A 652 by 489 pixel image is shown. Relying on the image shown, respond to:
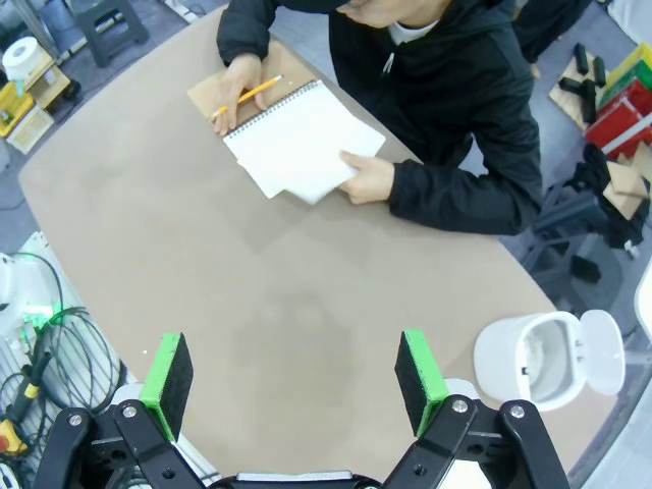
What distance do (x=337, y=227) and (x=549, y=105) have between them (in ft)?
6.241

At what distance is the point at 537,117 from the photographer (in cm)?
171.5

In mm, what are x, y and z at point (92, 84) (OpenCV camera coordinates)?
(-1263, -910, 1566)

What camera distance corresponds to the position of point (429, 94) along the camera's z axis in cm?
59.0

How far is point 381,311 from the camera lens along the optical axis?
0.558 metres

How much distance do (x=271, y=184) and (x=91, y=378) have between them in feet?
1.806

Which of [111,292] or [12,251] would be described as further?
[12,251]

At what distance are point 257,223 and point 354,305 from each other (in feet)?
0.647

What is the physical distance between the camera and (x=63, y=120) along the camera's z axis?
1.509 m

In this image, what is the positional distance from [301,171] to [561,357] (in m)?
0.510

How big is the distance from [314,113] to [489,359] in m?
0.496

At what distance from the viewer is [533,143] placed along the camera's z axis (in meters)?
0.518

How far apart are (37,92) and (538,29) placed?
2.523 meters

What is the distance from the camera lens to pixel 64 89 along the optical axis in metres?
1.438

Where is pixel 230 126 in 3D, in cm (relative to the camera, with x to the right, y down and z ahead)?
(-16.2, -21.4, 59.0)

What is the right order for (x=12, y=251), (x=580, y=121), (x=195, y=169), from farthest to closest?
(x=580, y=121)
(x=12, y=251)
(x=195, y=169)

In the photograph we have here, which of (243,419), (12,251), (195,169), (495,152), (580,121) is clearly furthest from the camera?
(580,121)

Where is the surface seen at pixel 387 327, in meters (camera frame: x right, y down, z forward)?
(0.094, 0.114, 0.553)

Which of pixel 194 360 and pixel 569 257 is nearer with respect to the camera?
pixel 194 360

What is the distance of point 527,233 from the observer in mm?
1585

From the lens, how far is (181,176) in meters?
0.586

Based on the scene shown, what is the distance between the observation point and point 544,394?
1.525 ft
